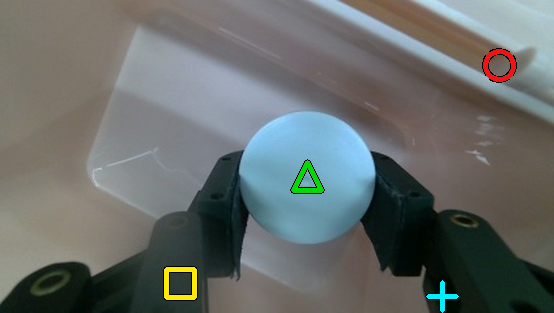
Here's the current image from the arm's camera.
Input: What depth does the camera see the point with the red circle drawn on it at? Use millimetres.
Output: 70 millimetres
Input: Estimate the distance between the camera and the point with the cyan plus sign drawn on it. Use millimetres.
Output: 66 millimetres
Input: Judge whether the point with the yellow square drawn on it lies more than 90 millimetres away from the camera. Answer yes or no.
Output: No
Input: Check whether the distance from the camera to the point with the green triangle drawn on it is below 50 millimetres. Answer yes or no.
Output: No
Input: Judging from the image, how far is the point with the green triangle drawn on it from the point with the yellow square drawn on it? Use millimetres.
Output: 44 millimetres
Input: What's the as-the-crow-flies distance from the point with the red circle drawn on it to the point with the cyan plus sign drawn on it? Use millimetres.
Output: 58 millimetres
